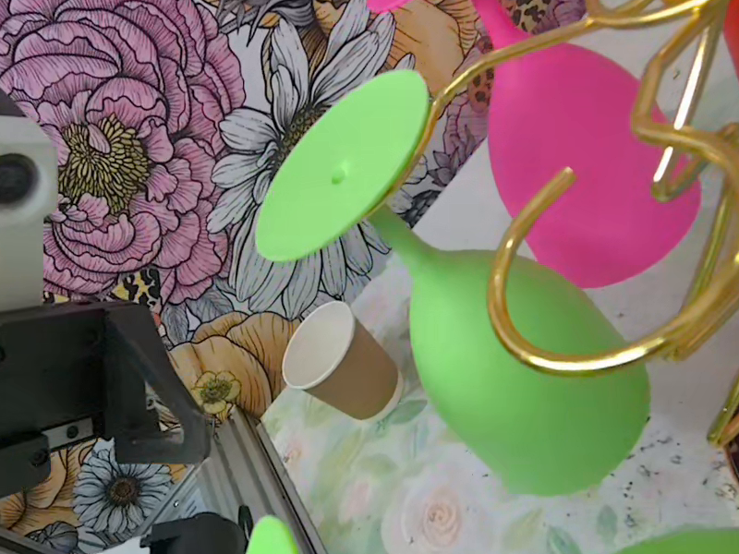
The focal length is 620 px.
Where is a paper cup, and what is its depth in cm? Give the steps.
Position in the image: (342, 361)
Endpoints: (300, 326), (377, 415)
Size in the image = sqrt((377 - 300)**2 + (415 - 326)**2) = 118 px
Actual size ~ 10.8 cm
Depth = focal length * actual size / size in the image = 620 * 10.8 / 118 = 56.7 cm
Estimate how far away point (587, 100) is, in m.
0.275
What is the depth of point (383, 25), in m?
0.684
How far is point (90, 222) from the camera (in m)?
0.656
